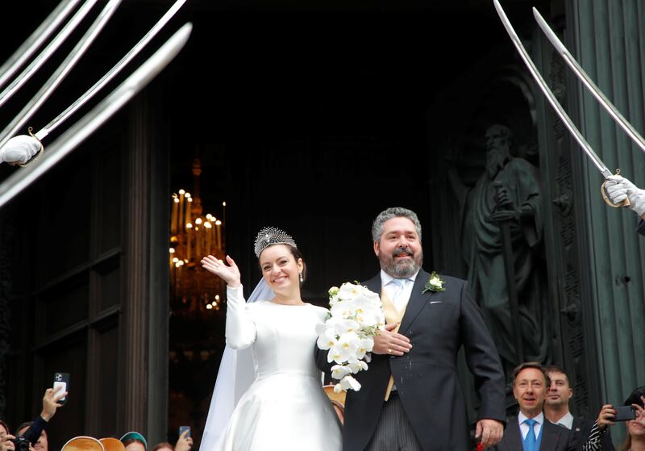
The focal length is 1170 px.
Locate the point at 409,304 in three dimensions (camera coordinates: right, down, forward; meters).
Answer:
(0.48, 0.44, 6.57)

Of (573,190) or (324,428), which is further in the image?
(573,190)

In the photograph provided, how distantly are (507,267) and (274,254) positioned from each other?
411cm

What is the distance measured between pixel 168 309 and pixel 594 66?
451 centimetres

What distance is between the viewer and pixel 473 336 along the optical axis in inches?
255

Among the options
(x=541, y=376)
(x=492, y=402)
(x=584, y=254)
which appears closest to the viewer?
(x=492, y=402)

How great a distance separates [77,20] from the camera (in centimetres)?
495

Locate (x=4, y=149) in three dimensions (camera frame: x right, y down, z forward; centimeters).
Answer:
(-117, -28, 431)

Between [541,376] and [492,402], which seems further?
[541,376]

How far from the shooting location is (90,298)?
1127 centimetres

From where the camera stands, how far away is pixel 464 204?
11820mm

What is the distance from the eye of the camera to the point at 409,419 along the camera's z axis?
248 inches

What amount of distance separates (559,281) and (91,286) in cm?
441

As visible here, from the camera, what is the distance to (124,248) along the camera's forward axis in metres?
11.0

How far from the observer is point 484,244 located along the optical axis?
11219 mm

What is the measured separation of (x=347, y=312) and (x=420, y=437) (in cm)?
77

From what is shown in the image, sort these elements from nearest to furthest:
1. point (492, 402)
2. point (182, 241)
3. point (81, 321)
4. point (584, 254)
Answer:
point (492, 402)
point (584, 254)
point (81, 321)
point (182, 241)

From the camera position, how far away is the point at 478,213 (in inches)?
447

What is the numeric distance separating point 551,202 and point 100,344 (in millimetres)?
4410

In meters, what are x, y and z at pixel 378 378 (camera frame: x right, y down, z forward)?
(0.31, 0.84, 6.43)

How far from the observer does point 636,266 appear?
29.9ft

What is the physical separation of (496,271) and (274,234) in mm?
4370

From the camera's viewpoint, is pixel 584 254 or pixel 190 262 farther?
pixel 190 262
